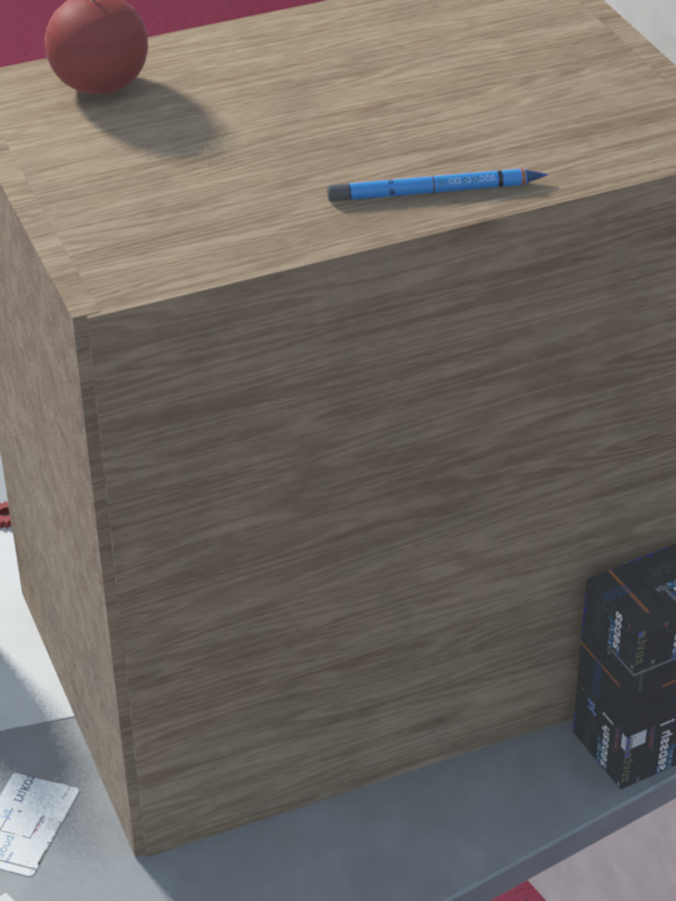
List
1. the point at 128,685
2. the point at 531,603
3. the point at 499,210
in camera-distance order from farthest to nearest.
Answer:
the point at 531,603
the point at 128,685
the point at 499,210

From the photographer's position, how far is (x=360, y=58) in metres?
1.400

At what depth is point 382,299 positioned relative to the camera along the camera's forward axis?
1.250 meters

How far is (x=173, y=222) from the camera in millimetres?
1247

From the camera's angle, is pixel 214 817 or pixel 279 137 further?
pixel 214 817

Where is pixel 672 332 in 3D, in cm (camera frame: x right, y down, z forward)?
(22.2, -7.9, 136.5)

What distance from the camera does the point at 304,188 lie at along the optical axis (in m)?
1.274

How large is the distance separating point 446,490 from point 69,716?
39.5cm

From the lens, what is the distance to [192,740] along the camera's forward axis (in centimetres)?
142.2

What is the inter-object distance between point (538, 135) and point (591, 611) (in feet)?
1.171

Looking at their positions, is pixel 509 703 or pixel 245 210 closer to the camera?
pixel 245 210

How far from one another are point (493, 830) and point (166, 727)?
26.3cm

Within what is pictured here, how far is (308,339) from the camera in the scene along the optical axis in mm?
1245

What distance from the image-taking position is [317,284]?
122.3cm

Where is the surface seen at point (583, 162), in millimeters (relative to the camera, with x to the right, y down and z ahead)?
(155, -182, 1294)

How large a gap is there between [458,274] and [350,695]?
35.1 cm

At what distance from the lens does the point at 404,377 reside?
1.296 m

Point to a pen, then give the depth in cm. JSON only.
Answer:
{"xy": [431, 184], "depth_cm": 126.2}
